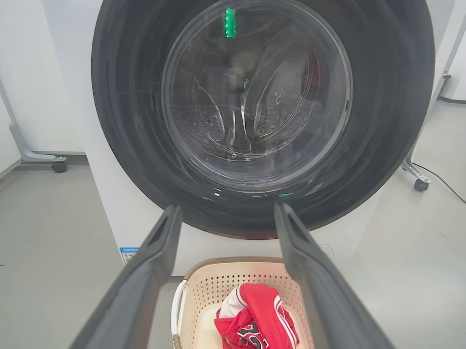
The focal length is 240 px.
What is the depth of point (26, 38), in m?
0.769
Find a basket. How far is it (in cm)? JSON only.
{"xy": [224, 283], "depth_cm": 49.3}
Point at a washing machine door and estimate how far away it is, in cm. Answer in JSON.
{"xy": [379, 97], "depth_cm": 30.8}
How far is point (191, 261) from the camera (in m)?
0.532
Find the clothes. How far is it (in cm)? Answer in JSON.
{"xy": [258, 315], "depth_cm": 38.6}
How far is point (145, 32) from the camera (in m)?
0.292
